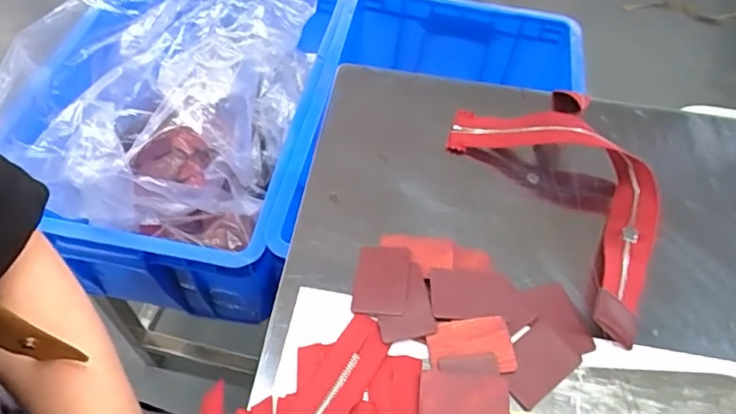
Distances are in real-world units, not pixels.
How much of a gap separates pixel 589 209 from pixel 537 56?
21.37 inches

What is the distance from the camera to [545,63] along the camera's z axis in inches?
36.66

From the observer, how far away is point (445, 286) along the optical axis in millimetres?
364

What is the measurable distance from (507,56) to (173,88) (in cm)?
55.5

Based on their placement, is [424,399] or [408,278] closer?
[424,399]

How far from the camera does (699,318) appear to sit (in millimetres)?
369

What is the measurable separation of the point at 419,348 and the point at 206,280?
0.368 metres

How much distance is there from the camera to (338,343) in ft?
1.120

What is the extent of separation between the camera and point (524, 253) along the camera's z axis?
0.391m

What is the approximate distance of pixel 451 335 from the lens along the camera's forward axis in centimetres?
34.3

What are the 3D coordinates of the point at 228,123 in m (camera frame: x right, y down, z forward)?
(-0.187, -0.111, 0.730)

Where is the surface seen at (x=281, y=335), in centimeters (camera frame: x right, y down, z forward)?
(-5.5, 8.2, 35.0)

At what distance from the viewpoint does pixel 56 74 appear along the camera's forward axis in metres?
0.638

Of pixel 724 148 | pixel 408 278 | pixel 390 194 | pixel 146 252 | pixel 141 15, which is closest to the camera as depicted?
pixel 408 278

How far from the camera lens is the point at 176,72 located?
2.294 ft

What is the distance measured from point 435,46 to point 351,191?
61.5 centimetres

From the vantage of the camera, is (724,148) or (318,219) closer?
(318,219)

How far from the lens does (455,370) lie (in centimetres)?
33.0

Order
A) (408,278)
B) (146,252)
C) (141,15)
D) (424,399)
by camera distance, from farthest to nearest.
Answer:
(141,15), (146,252), (408,278), (424,399)

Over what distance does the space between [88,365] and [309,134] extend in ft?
1.273

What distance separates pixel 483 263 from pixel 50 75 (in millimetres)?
541

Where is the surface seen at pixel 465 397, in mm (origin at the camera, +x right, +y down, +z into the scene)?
(57, 111, 320)
